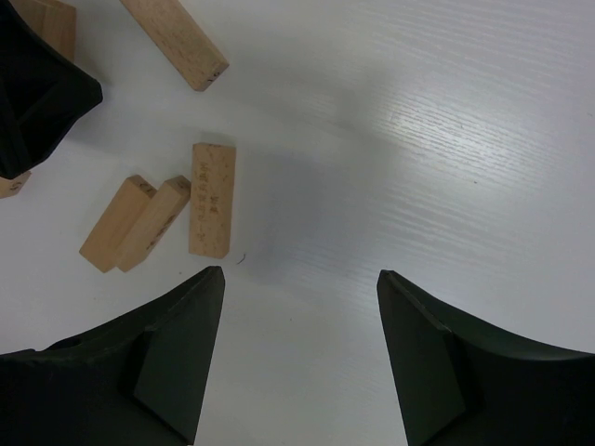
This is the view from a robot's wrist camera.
Find the depth of point (380, 116). Use mm. No need to be exact. Don't use digits.
two hundred twenty millimetres

In this picture, how far from the camera is point (362, 145), in mm? No need to be exact. Don't use digits.
two hundred twenty-six millimetres

what is distance of point (515, 143) to the camera
Use mm. No need to be exact. Don't use digits.
two hundred thirteen millimetres

Give the depth of point (482, 163) relative to the camera. Use mm. No need to be exact. Don't use digits.
two hundred nineteen millimetres

what is distance of point (337, 47) to the camera
Use mm. No need to be exact. Don't use digits.
two hundred twelve millimetres

depth from camera for point (549, 260)
Use mm. No need to be exact. Don't use digits.
two hundred thirty millimetres

